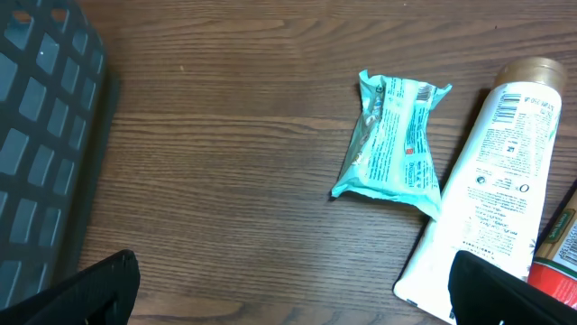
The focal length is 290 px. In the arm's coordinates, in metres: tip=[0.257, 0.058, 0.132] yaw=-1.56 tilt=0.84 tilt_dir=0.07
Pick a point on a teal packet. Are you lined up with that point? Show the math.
Teal packet: at (388, 171)
Where the gripper would land, going straight down: (300, 276)
Gap right in the picture ~ 0.068 m
Gap up in the picture ~ 0.073 m
Picture right, in the arm's axes = (cos(yaw), sin(yaw)) = (cos(-1.56), sin(-1.56)) = (0.011, -1.000)
Picture up, in the arm's axes = (-sin(yaw), cos(yaw)) = (1.000, 0.011)
Move = gap right * picture right + gap up * picture up = 0.068 * (0.011, -1.000) + 0.073 * (1.000, 0.011) = (0.074, -0.067) m
Goal = tip + move = (0.257, 0.058) + (0.074, -0.067) = (0.331, -0.009) m
Length of the move = sqrt(0.074**2 + (-0.067)**2) = 0.100 m
Lined up (within 0.02 m)? 0.100 >= 0.02, so no
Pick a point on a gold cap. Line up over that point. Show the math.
Gold cap: at (539, 70)
Where the gripper would land, going straight down: (300, 276)
Gap right in the picture ~ 0.186 m
Gap up in the picture ~ 0.146 m
Picture right, in the arm's axes = (cos(yaw), sin(yaw)) = (cos(-1.56), sin(-1.56)) = (0.011, -1.000)
Picture up, in the arm's axes = (-sin(yaw), cos(yaw)) = (1.000, 0.011)
Move = gap right * picture right + gap up * picture up = 0.186 * (0.011, -1.000) + 0.146 * (1.000, 0.011) = (0.148, -0.184) m
Goal = tip + move = (0.257, 0.058) + (0.148, -0.184) = (0.405, -0.126) m
Length of the move = sqrt(0.148**2 + (-0.184)**2) = 0.236 m
Lined up before the move (within 0.02 m)? 0.236 >= 0.02, so no
